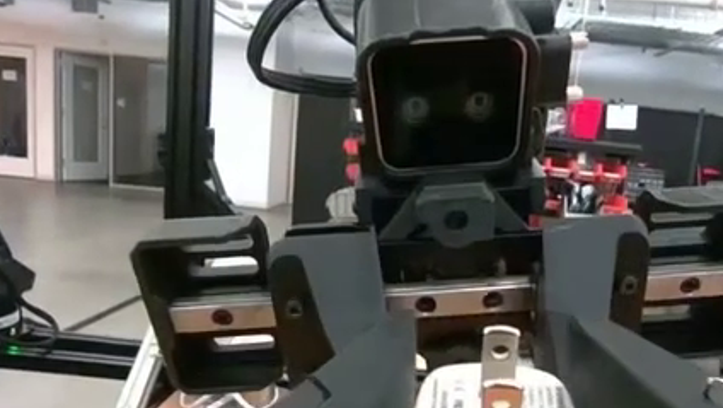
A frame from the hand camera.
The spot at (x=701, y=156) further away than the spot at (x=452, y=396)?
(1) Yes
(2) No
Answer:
(1)
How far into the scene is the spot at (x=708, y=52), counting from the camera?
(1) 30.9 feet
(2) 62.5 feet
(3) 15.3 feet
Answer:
(3)
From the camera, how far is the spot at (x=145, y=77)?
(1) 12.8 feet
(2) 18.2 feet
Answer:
(2)
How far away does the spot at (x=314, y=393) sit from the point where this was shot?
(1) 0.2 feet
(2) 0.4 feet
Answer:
(1)
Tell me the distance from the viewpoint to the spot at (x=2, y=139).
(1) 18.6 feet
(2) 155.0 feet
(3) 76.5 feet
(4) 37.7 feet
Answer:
(1)
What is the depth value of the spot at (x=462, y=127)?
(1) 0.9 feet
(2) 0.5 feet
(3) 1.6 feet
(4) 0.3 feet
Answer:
(2)
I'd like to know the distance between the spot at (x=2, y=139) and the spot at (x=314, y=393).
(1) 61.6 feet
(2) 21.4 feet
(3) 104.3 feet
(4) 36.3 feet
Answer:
(2)
